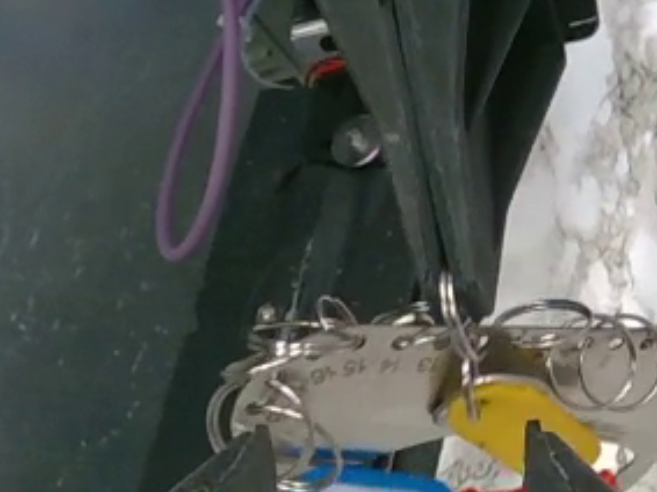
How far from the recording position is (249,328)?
1.521 ft

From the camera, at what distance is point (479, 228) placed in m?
0.18

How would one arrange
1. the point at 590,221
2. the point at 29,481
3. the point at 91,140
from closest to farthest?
the point at 590,221
the point at 29,481
the point at 91,140

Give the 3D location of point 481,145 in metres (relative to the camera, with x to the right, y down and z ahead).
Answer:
(0.033, -0.021, 0.194)

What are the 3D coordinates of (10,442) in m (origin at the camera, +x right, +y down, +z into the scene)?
(-0.173, 0.108, 0.513)

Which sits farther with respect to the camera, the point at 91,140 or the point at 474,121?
the point at 91,140

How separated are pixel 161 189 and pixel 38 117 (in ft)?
0.46

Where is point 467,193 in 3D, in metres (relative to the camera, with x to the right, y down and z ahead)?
(0.028, -0.010, 0.180)

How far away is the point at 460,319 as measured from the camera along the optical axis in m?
0.18

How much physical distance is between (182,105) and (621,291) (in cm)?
29.6

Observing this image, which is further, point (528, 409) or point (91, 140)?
point (91, 140)

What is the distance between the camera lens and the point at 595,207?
15.82 inches

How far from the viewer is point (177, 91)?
1.868 ft

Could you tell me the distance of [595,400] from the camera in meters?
0.20

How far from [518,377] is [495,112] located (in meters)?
0.06

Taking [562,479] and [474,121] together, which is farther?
[474,121]

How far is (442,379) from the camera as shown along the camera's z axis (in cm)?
19.0

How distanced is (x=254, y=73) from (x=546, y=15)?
0.34m

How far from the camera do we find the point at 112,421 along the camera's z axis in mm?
483

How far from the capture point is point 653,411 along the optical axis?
212mm

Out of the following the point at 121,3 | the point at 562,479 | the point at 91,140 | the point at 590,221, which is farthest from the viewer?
the point at 121,3

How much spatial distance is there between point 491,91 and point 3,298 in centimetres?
42.9
